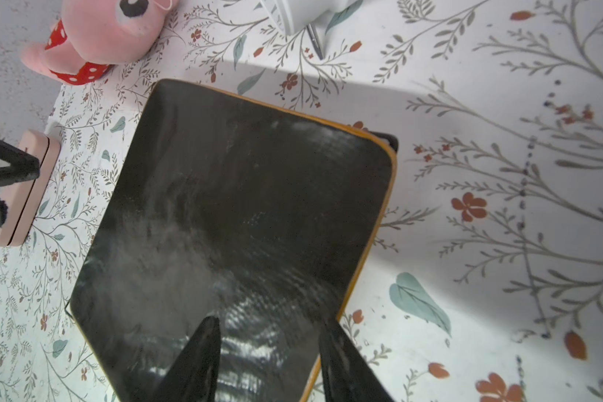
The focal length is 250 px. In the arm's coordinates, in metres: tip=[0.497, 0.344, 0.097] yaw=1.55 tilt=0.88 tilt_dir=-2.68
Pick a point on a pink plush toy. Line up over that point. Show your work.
Pink plush toy: at (106, 17)
Going straight down, the gripper lands at: (297, 317)
Offset right in the image ≈ -0.182 m
Offset up in the image ≈ 0.245 m
Image right, in the arm's axes = (cos(yaw), sin(yaw)) = (cos(1.55), sin(1.55)) = (0.021, 1.000)
Image up, in the arm's axes = (-sin(yaw), cos(yaw)) = (-1.000, 0.021)
Move = offset right × image right + offset up × image up = -0.182 × (0.021, 1.000) + 0.245 × (-1.000, 0.021) = (-0.249, -0.177) m
Goal = tip + move = (0.497, 0.344) + (-0.249, -0.177) = (0.248, 0.167) m
Length of the move = √((-0.249)² + (-0.177)²) = 0.305 m
Lined up already (within 0.02 m)? 0.305 ≥ 0.02, so no
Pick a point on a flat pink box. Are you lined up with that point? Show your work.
Flat pink box: at (28, 189)
Going straight down, the gripper lands at: (297, 317)
Offset right in the image ≈ -0.427 m
Offset up in the image ≈ 0.126 m
Image right, in the arm's axes = (cos(yaw), sin(yaw)) = (cos(1.55), sin(1.55)) = (0.021, 1.000)
Image up, in the arm's axes = (-sin(yaw), cos(yaw)) = (-1.000, 0.021)
Move = offset right × image right + offset up × image up = -0.427 × (0.021, 1.000) + 0.126 × (-1.000, 0.021) = (-0.135, -0.424) m
Goal = tip + move = (0.497, 0.344) + (-0.135, -0.424) = (0.362, -0.080) m
Length of the move = √((-0.135)² + (-0.424)²) = 0.445 m
Lined up (within 0.02 m)? 0.445 ≥ 0.02, so no
